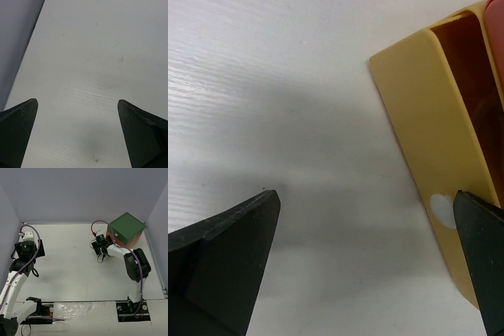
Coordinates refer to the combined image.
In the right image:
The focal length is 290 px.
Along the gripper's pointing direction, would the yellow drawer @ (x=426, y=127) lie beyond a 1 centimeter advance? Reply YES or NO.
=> YES
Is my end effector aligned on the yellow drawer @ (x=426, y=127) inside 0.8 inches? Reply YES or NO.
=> NO
